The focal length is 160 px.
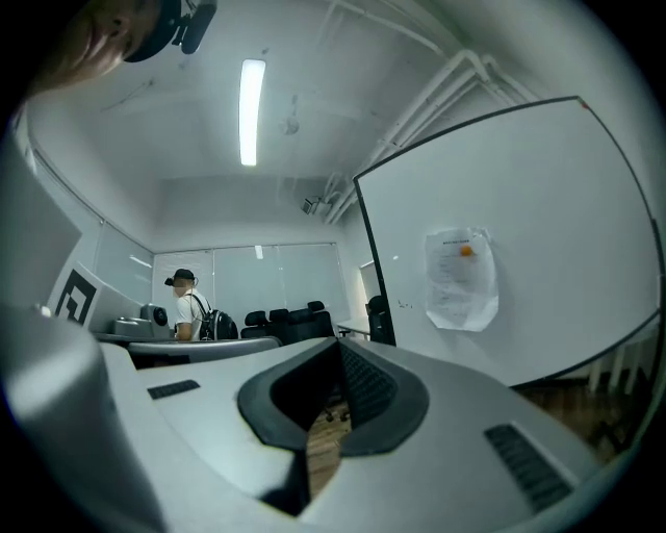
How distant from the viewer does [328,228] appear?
332.7cm

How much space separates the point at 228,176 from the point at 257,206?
0.83 m

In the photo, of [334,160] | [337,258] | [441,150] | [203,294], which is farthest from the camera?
[337,258]

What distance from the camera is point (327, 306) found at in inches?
114.15

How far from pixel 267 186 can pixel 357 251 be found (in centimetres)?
227.6

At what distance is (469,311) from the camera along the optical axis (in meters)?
0.36

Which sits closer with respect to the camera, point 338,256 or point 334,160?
point 334,160

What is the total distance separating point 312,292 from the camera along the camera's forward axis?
2.87m

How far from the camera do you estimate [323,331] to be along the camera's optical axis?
7.678ft

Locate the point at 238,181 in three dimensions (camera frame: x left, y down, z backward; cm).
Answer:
(195.4, -163.7, -262.9)

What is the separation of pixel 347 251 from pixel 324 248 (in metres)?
0.52

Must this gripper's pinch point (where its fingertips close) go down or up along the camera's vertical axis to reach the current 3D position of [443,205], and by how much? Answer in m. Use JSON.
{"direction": "up", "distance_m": 0.234}

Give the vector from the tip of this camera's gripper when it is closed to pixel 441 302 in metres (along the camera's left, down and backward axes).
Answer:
(-0.319, 0.063, -0.303)

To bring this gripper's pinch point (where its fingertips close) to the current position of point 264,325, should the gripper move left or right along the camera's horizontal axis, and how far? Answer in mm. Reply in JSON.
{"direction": "left", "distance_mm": 919}

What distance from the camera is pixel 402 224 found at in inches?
19.67

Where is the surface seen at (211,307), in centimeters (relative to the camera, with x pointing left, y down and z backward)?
(203.0, 71.7, -210.8)

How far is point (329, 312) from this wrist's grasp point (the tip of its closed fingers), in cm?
290.2

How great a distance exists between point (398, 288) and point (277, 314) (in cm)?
226.1

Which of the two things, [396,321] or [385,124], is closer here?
[396,321]

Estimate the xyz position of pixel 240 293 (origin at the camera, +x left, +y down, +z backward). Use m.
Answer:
(1.601, 0.493, -2.363)

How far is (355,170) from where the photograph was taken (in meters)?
2.39

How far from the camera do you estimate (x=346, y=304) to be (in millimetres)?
3059

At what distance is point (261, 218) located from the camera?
2.76 metres

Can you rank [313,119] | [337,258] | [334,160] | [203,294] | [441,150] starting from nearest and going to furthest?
[441,150] → [313,119] → [203,294] → [334,160] → [337,258]

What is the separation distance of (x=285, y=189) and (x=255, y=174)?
0.69 meters

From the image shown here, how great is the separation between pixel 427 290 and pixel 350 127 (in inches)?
99.05
